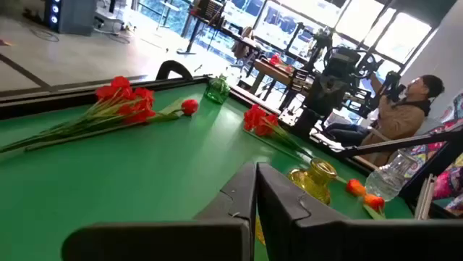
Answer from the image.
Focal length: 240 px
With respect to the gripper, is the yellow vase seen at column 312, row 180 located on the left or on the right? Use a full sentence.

The yellow vase seen at column 312, row 180 is positioned to the gripper's right.

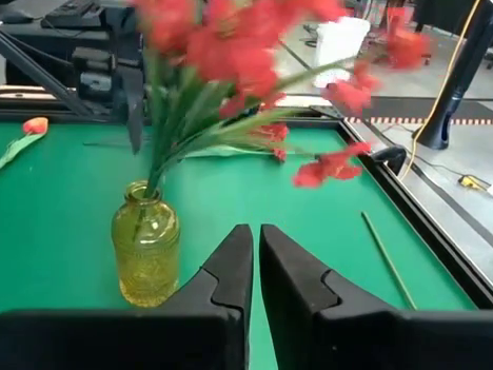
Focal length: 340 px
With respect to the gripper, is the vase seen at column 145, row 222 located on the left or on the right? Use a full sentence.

The vase seen at column 145, row 222 is positioned to the gripper's left.

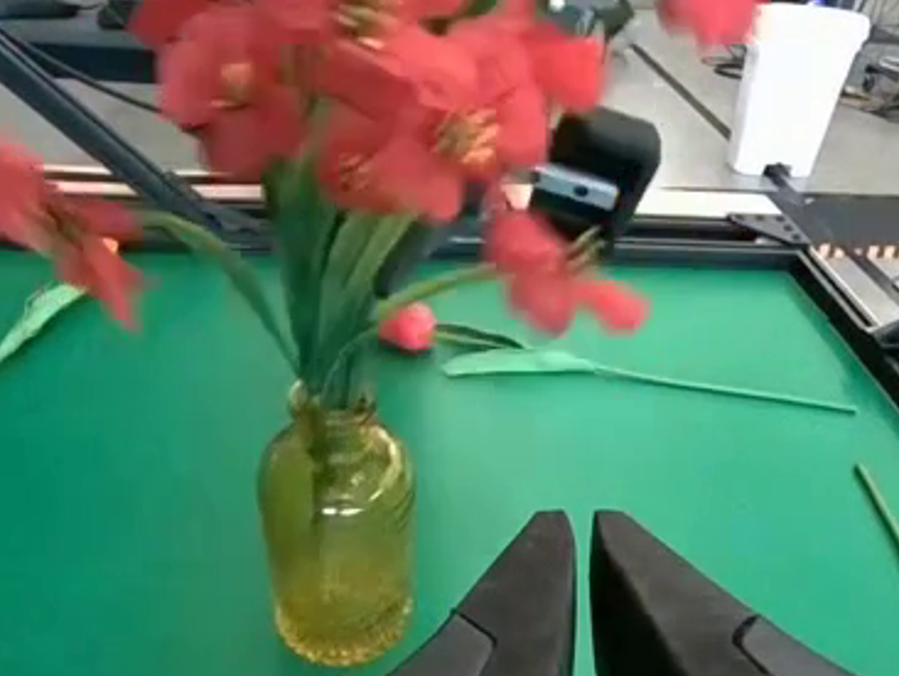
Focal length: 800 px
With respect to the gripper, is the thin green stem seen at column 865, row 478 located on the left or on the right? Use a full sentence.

The thin green stem seen at column 865, row 478 is positioned to the gripper's right.

